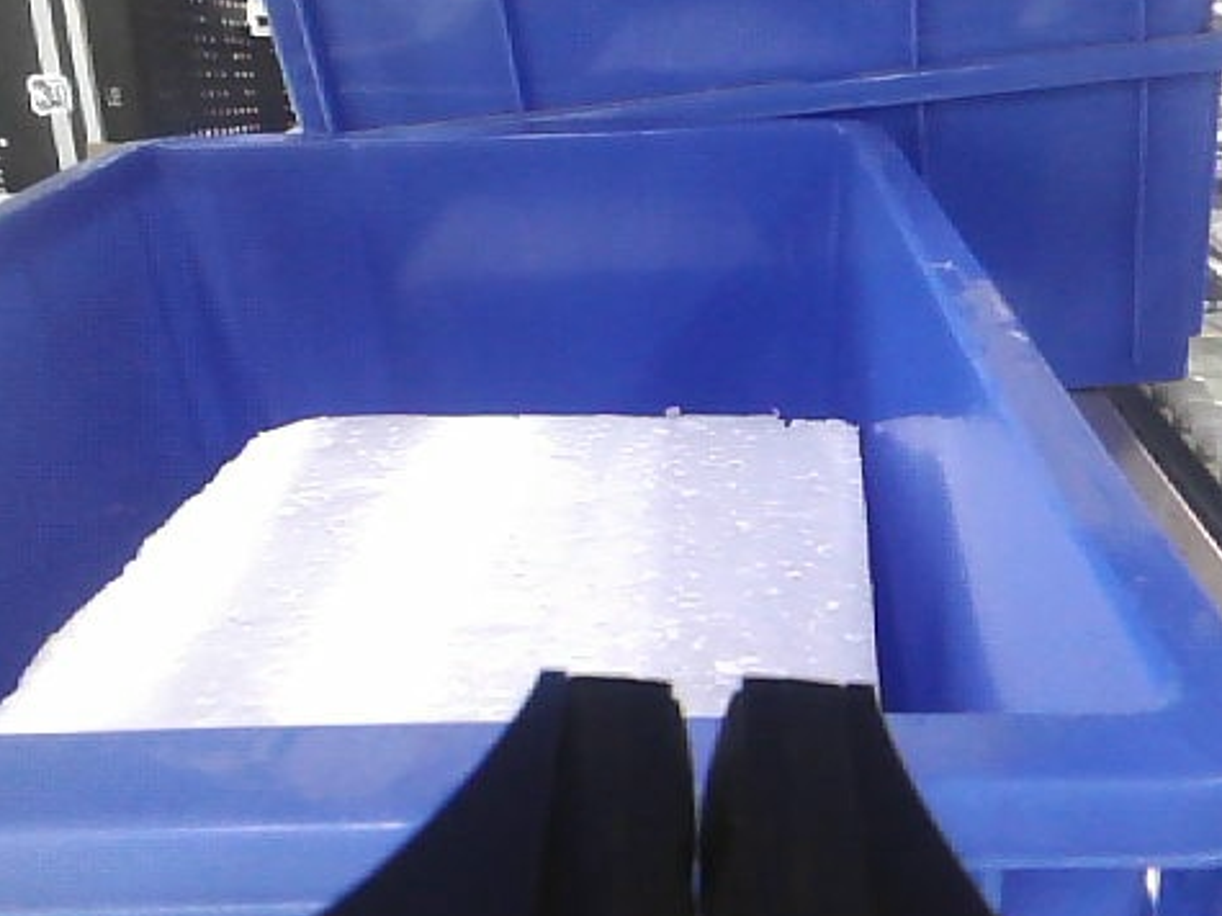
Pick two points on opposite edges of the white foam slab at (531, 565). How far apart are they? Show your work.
Actual span ≈ 24.2 cm
Edges: (118, 576), (866, 557)
Apparent span = √((866 − 118)² + (576 − 557)²) = 748 px
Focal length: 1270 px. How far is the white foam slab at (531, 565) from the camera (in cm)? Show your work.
Distance from the camera = focal length × actual span / apparent span = 1270 × 24.2 / 748 = 41.1 cm
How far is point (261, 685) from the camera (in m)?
0.347
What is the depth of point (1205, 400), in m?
0.714
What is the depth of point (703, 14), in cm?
58.3
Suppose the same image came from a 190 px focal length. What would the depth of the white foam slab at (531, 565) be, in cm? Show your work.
Distance from the camera = focal length × actual span / apparent span = 190 × 24.2 / 748 = 6.1 cm
